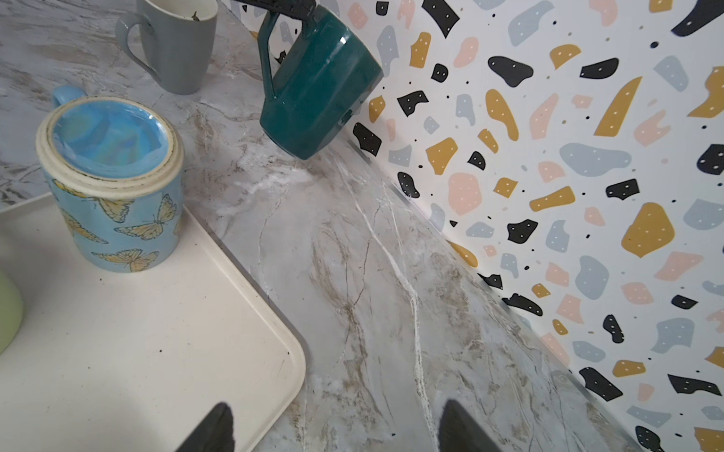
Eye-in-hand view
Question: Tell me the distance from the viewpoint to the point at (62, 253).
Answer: 25.1 centimetres

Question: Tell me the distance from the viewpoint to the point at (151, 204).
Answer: 21.3 centimetres

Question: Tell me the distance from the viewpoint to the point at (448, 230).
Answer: 53.1 centimetres

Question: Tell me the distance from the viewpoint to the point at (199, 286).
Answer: 29.0 centimetres

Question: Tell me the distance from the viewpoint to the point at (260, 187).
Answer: 38.6 centimetres

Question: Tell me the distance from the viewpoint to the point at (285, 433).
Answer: 26.6 centimetres

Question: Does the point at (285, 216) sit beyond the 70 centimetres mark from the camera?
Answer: no

